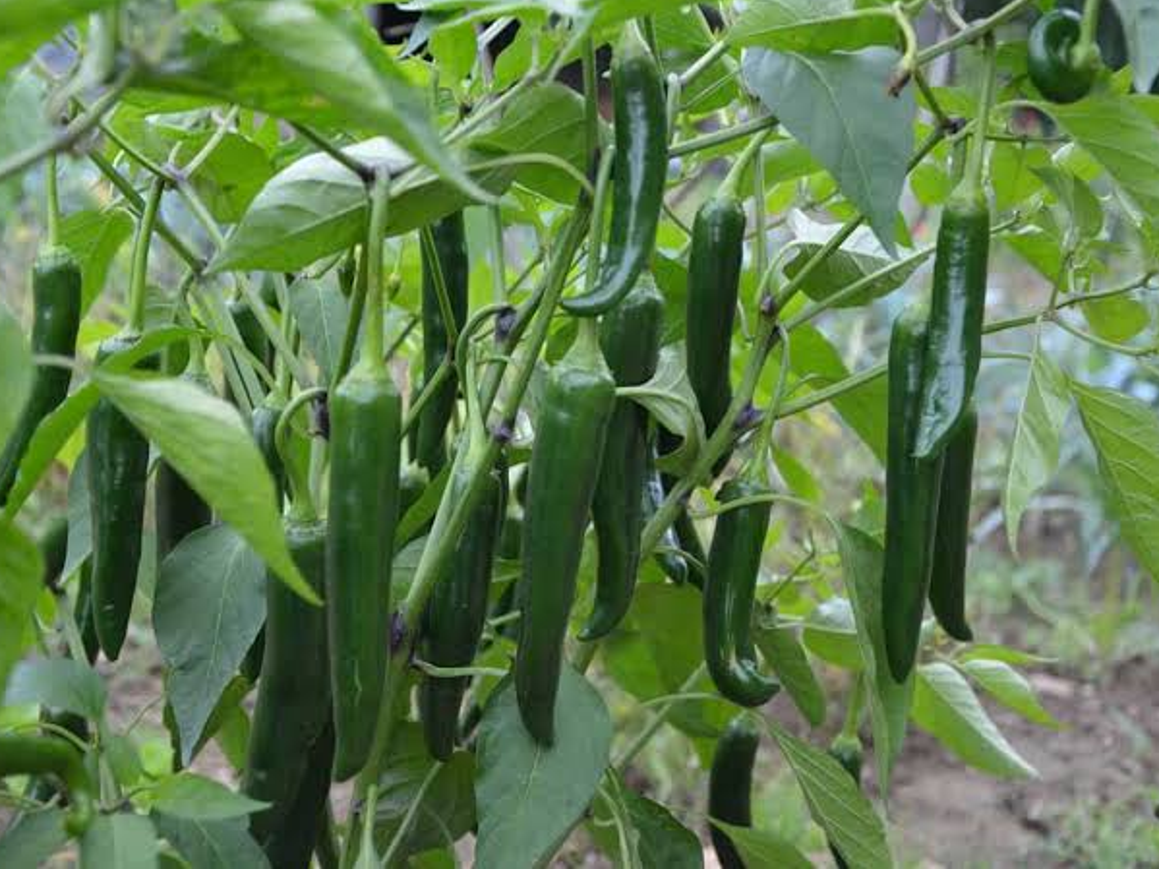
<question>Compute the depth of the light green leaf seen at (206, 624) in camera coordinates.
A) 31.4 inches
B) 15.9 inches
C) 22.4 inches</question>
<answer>A) 31.4 inches</answer>
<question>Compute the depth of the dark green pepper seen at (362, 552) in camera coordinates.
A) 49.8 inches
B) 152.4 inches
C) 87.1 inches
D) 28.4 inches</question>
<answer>D) 28.4 inches</answer>
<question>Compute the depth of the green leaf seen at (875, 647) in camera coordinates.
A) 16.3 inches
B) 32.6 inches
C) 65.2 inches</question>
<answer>B) 32.6 inches</answer>
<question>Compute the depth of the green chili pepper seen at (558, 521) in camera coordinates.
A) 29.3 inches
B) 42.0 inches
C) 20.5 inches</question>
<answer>A) 29.3 inches</answer>
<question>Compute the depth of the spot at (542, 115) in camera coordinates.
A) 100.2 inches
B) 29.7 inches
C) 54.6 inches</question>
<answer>B) 29.7 inches</answer>
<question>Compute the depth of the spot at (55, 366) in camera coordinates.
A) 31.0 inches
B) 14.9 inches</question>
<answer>A) 31.0 inches</answer>
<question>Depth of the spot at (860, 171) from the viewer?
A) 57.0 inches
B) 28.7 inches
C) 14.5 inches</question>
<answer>B) 28.7 inches</answer>
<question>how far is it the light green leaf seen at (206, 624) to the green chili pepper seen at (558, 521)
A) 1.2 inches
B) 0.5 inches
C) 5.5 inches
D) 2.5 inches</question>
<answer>C) 5.5 inches</answer>
